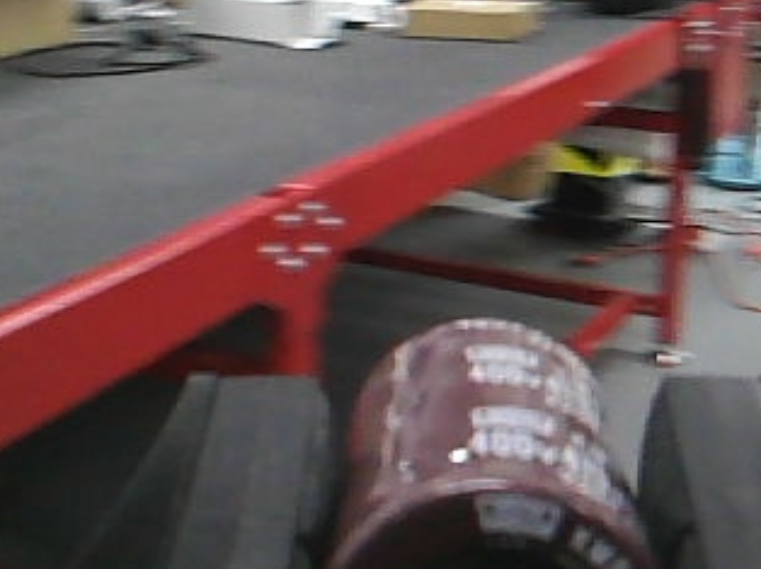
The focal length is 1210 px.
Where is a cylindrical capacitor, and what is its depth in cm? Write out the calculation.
Pixel: (488, 478)
Endpoints: (333, 537), (645, 537)
Apparent size = 645 - 333 = 312 px
Physical size ≈ 2.6 cm
Depth = focal length * physical size / apparent size = 1210 * 2.6 / 312 = 10.1 cm
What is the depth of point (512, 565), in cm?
10.3
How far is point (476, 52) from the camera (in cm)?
202.2
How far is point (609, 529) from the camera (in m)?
0.10
